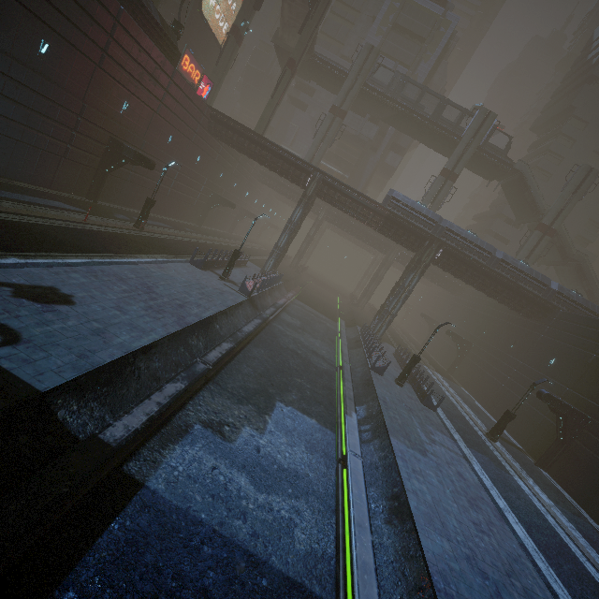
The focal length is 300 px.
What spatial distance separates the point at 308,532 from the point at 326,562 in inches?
30.0

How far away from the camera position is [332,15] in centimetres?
5362

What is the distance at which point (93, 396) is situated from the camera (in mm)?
7723

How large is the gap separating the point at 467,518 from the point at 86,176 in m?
29.5

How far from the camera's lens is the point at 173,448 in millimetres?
8211

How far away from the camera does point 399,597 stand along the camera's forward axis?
7320mm

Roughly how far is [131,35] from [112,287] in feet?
59.4

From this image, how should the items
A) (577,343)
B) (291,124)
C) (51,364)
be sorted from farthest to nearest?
(291,124)
(577,343)
(51,364)

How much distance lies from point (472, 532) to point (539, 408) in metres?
20.2

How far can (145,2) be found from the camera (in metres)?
19.6

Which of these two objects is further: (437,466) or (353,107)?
(353,107)

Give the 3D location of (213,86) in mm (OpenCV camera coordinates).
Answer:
(-10160, -25260, 35531)

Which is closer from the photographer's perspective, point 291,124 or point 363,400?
point 363,400

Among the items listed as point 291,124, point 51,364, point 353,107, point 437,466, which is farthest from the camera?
point 291,124

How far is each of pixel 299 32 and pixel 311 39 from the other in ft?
5.22

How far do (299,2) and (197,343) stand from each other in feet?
142

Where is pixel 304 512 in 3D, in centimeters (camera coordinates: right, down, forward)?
(15, 612, 860)

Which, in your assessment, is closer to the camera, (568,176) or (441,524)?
(441,524)

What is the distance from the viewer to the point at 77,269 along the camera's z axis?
12.1 m

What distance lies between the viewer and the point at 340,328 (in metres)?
30.7

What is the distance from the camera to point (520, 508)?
541 inches

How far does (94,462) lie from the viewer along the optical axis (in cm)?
604

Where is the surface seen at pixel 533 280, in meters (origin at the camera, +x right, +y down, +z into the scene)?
(22.25, -1.83, 28.53)
